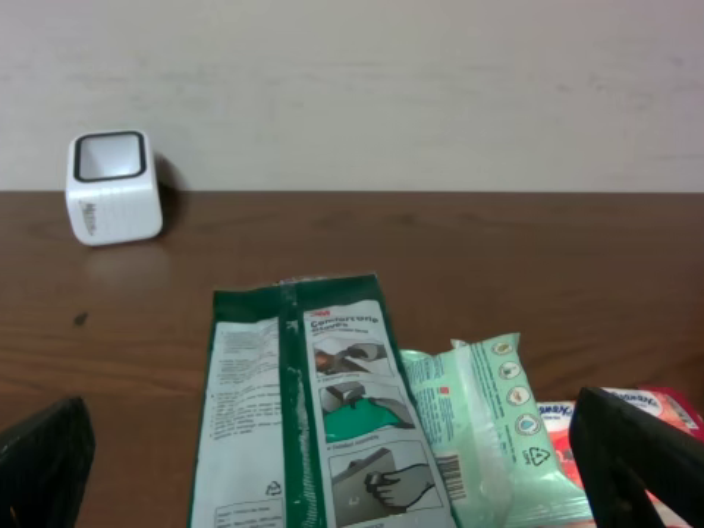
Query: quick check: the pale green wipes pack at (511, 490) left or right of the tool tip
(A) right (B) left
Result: A
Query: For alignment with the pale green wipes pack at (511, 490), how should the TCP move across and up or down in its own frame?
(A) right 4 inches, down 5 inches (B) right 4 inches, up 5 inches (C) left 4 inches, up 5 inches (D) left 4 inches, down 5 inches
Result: A
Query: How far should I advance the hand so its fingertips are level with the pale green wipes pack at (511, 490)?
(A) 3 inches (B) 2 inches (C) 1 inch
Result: A
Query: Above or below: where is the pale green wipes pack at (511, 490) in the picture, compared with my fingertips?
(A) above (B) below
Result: B
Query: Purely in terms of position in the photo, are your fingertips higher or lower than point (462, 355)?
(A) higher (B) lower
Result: B
